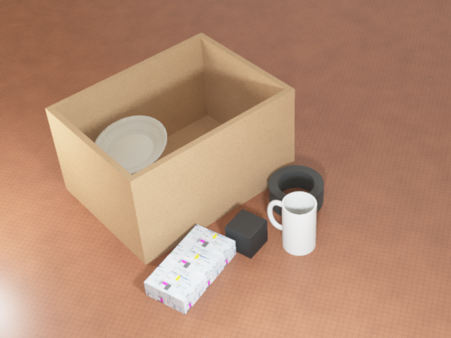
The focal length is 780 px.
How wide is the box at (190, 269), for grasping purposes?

Approximately 0.10 m.

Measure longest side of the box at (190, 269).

It's about 0.18 m long.

